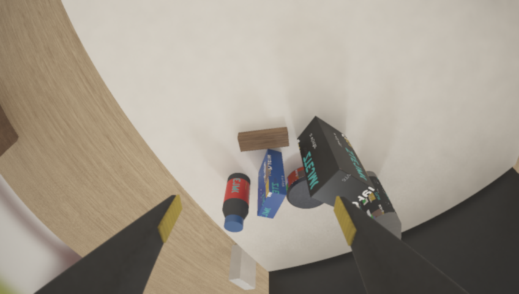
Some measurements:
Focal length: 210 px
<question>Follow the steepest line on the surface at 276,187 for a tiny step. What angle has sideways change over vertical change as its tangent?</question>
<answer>0°.</answer>
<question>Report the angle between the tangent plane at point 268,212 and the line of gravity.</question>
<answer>90°.</answer>
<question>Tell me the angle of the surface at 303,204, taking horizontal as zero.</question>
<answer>0°.</answer>
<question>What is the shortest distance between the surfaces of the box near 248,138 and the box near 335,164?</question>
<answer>0.5 inches.</answer>
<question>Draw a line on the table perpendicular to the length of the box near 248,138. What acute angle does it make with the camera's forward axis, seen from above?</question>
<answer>8°.</answer>
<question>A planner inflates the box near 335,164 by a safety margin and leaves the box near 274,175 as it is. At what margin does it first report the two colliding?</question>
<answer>1.4 inches.</answer>
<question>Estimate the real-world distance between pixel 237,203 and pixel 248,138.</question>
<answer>4.0 inches.</answer>
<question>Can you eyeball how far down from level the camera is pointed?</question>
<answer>56°.</answer>
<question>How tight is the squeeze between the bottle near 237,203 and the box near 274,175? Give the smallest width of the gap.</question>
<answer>0.8 inches.</answer>
